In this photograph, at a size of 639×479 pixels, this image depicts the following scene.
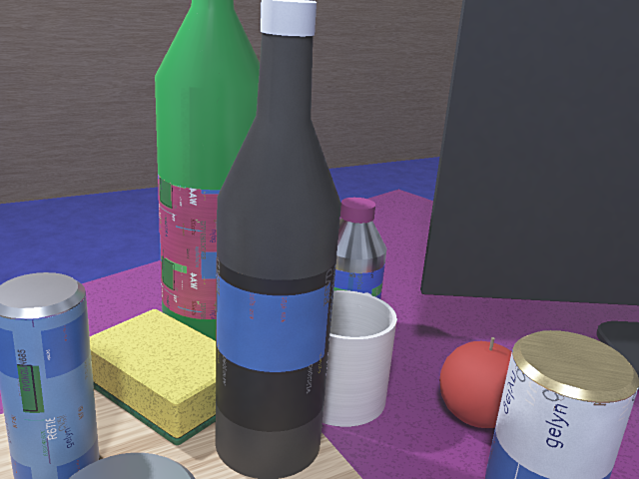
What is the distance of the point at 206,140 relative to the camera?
1.575ft

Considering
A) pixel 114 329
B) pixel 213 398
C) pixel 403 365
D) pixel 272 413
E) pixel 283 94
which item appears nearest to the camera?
pixel 283 94

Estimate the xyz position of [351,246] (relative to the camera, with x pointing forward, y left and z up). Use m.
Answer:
(0.551, -0.028, -0.006)

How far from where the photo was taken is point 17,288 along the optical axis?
0.375 metres

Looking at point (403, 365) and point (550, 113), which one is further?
point (403, 365)

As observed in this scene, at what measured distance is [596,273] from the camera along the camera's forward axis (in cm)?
53.4

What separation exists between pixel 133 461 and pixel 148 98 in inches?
101.55

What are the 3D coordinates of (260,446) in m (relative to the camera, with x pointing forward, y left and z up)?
(0.421, 0.039, -0.136)

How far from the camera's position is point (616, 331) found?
633mm

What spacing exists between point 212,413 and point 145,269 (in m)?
0.277

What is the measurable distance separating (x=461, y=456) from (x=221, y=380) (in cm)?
18.6

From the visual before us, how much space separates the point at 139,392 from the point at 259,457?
0.343ft

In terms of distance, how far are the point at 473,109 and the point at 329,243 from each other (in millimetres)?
175

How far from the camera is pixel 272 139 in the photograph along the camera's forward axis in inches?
14.16

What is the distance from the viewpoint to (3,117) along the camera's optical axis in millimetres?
2514

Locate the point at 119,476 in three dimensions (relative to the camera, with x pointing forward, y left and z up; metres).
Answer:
(0.378, 0.118, -0.140)

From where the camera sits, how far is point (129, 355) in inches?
19.12

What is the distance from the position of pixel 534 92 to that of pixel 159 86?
280 millimetres

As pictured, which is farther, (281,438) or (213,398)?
(213,398)

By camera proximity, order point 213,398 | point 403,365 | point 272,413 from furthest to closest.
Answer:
1. point 403,365
2. point 213,398
3. point 272,413

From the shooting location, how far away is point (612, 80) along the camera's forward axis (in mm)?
472

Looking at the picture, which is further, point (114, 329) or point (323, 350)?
point (114, 329)

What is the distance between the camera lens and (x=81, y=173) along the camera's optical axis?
9.020ft
